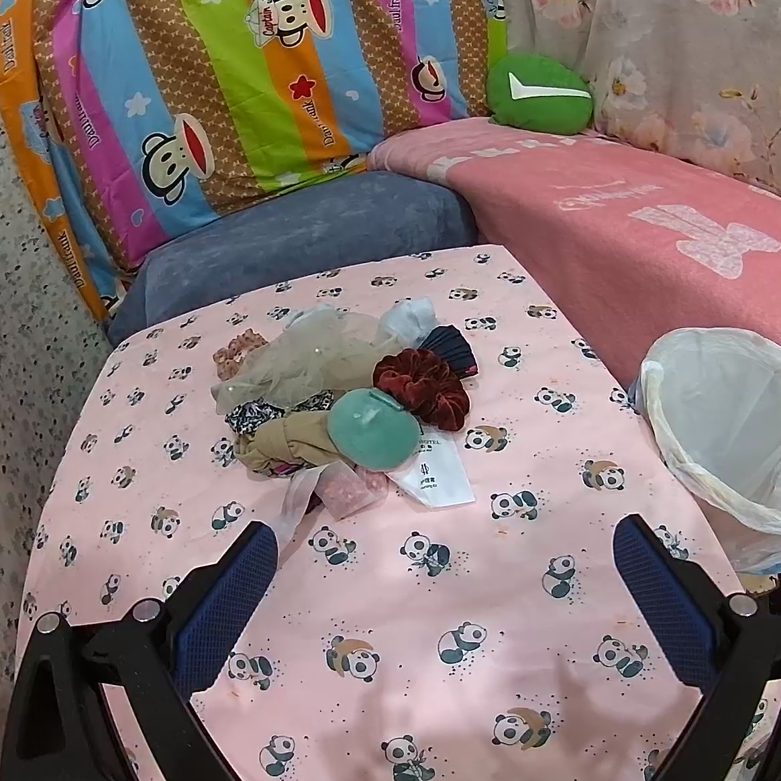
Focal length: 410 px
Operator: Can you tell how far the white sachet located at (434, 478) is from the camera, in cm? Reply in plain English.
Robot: The white sachet located at (434, 478) is at a depth of 30.9 centimetres.
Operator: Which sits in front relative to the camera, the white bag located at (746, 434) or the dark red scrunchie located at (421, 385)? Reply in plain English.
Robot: Of the two, the white bag located at (746, 434) and the dark red scrunchie located at (421, 385), the one nearest the camera is the dark red scrunchie.
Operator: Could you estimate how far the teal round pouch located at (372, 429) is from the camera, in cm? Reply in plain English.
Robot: The teal round pouch located at (372, 429) is at a depth of 30.0 centimetres.
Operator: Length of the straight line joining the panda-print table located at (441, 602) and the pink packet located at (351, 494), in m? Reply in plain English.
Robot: The estimated distance from the pink packet located at (351, 494) to the panda-print table located at (441, 602) is 0.104 metres.
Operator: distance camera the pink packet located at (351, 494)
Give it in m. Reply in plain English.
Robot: The camera is separated from the pink packet located at (351, 494) by 0.300 metres.
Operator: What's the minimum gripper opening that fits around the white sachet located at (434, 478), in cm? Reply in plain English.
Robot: To fit around the white sachet located at (434, 478), the fingers should spread 5.8 centimetres.
